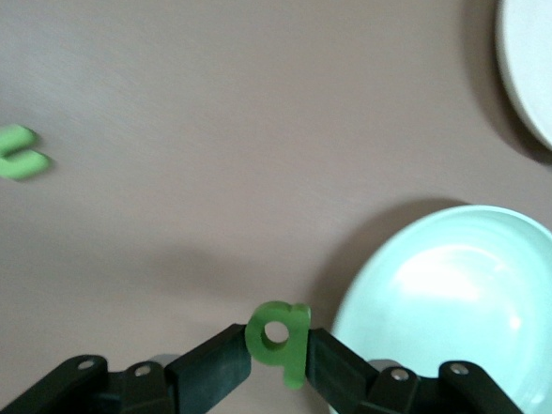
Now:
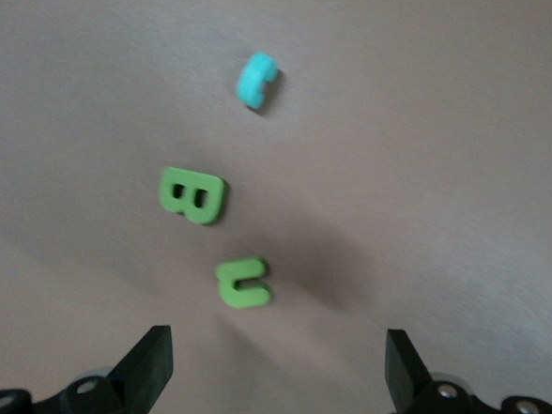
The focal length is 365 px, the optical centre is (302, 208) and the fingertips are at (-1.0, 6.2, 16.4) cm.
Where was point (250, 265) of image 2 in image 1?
[16, 133]
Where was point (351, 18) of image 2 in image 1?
out of view
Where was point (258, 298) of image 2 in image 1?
[33, 162]
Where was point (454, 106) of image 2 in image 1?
out of view
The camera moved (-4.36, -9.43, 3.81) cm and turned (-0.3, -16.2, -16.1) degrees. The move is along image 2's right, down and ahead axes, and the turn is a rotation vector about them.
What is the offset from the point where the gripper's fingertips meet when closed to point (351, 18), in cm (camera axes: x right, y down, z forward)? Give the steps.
In image 1: out of view, so can't triangulate
Estimated depth ≈ 17.6 cm
Right of the camera = (x - centre x) · depth / focal length = (351 - 302) · 17.6 / 365 = 2.4 cm
Down from the camera = (y - centre y) · depth / focal length = (18 - 208) · 17.6 / 365 = -9.2 cm
From the fingertips = (right, down, depth) - fingertips = (2.4, -9.2, 17.6) - (-1.0, 6.2, 16.4) = (3.4, -15.4, 1.2) cm
If I closed now, would that point be between the fingertips? no
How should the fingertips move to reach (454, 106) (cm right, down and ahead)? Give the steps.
In image 1: out of view, so can't triangulate
Estimated depth ≈ 17.7 cm
Right of the camera = (x - centre x) · depth / focal length = (454 - 302) · 17.7 / 365 = 7.4 cm
Down from the camera = (y - centre y) · depth / focal length = (106 - 208) · 17.7 / 365 = -4.9 cm
From the fingertips = (right, down, depth) - fingertips = (7.4, -4.9, 17.7) - (-1.0, 6.2, 16.4) = (8.4, -11.1, 1.3) cm
If I closed now, would that point be between the fingertips? no
